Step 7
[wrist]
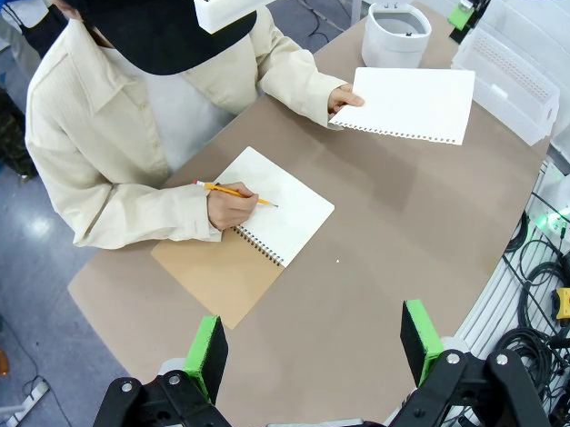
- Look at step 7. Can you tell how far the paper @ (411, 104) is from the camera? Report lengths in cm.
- About 45.1 centimeters
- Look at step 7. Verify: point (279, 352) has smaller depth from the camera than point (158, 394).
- No
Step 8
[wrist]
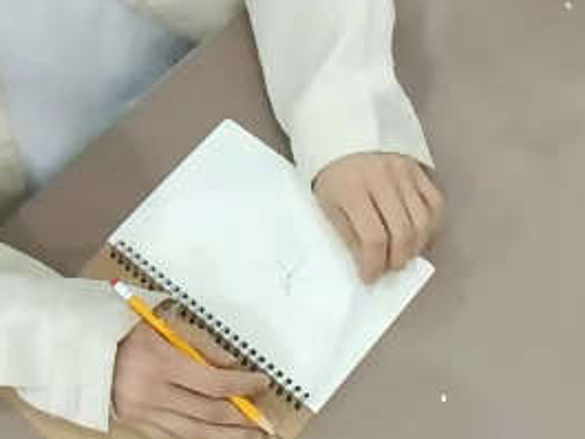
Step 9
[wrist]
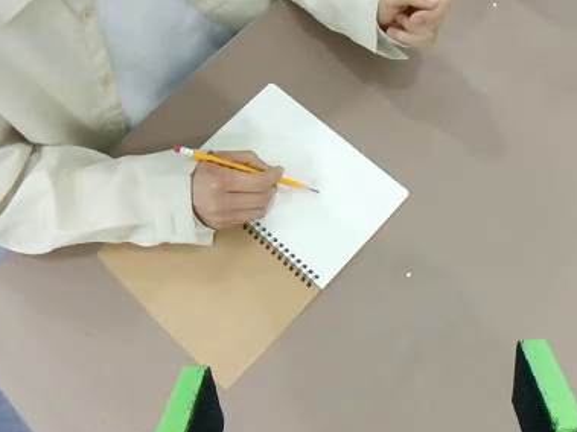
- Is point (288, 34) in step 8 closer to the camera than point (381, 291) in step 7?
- No
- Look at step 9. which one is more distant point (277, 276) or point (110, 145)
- Point (110, 145)
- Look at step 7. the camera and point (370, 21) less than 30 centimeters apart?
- No
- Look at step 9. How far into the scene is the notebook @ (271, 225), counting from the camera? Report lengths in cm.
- About 57.9 centimeters
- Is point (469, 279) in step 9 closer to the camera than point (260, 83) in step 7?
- Yes
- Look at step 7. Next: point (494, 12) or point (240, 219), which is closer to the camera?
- Point (240, 219)
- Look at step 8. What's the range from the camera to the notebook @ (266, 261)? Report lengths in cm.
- About 59.2 centimeters
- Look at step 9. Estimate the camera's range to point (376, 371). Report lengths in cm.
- About 52.7 centimeters
